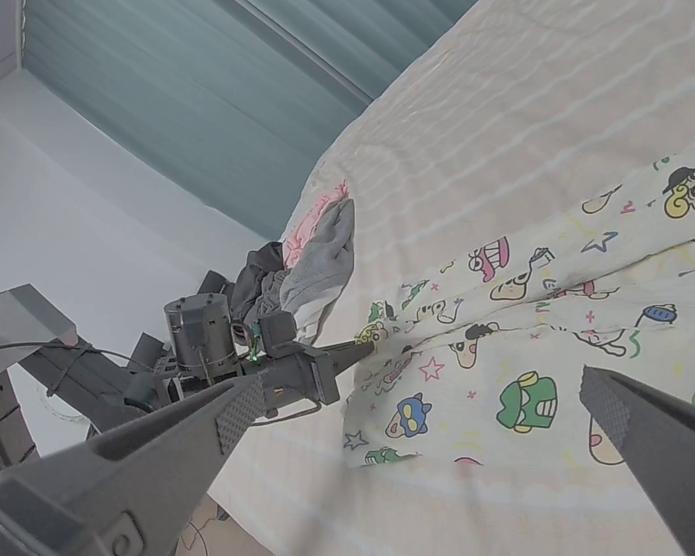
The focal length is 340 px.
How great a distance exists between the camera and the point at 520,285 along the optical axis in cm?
26.6

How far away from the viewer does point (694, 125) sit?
0.542 ft

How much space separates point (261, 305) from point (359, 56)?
1.265 metres

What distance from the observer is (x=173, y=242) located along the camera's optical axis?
8.103 feet

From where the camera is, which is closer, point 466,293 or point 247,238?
point 466,293

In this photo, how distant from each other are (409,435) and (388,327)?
0.427 feet

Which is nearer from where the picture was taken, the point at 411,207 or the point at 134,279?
the point at 411,207

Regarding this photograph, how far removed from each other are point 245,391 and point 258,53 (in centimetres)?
188.9

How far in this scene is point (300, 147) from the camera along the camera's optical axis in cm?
197.1

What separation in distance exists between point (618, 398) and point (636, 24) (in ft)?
1.570

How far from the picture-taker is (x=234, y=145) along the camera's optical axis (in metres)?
2.083

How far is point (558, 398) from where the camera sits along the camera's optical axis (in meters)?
0.201

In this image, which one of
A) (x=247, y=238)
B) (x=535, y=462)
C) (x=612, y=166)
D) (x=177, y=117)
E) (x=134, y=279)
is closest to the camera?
(x=535, y=462)

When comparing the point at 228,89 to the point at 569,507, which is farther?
the point at 228,89

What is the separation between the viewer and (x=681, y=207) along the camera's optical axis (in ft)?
0.506

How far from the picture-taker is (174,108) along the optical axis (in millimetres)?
1949

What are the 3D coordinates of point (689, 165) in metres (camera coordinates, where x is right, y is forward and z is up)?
(0.247, 0.158, 0.071)

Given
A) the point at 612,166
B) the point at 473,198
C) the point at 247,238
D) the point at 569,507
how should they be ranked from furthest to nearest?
the point at 247,238, the point at 473,198, the point at 612,166, the point at 569,507

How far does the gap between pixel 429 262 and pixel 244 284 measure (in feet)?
2.223

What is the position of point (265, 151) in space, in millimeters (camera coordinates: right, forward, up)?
(-541, 2056, 779)

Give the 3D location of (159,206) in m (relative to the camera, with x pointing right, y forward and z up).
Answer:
(-1.452, 2.448, 0.486)

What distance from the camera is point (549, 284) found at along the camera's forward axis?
242mm

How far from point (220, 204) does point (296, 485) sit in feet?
8.174
